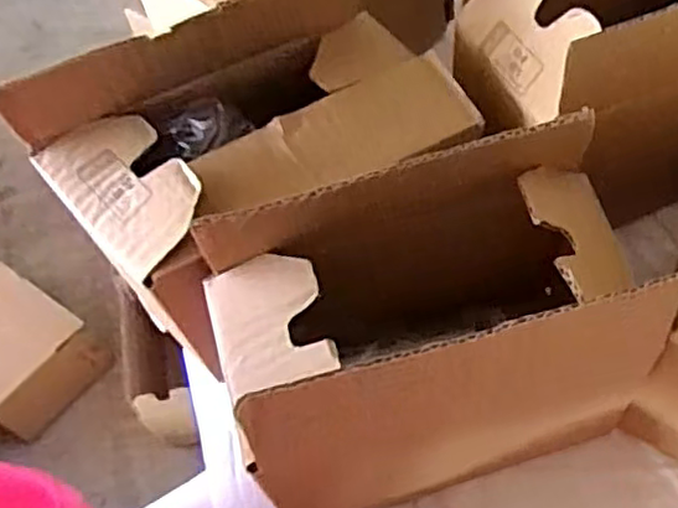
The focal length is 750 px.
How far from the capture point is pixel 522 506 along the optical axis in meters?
0.38

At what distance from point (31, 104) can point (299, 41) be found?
13.0 centimetres

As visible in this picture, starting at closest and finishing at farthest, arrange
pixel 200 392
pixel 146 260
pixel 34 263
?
pixel 146 260 → pixel 200 392 → pixel 34 263

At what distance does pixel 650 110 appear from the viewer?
0.39 meters

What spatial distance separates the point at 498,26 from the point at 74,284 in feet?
3.25

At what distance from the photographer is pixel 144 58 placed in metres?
0.37

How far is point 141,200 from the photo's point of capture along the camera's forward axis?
1.170ft

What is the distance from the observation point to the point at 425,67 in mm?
385

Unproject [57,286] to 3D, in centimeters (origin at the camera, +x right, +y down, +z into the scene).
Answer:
(-42.1, 5.7, 124.5)

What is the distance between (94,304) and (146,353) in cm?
20.9

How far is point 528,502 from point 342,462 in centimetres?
13.3

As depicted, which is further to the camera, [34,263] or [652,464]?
[34,263]

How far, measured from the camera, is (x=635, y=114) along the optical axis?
38.5cm

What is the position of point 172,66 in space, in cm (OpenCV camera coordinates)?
(-7.5, -8.7, 38.7)

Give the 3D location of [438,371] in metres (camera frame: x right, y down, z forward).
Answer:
(0.037, 0.044, 0.274)

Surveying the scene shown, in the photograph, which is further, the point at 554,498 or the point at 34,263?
the point at 34,263

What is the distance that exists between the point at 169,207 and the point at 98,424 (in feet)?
2.79

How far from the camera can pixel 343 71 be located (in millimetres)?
394

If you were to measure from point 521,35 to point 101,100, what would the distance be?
204 mm

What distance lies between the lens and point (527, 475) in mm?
389

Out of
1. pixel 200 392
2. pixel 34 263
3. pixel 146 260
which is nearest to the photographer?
pixel 146 260

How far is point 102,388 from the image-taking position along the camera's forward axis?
1.11m
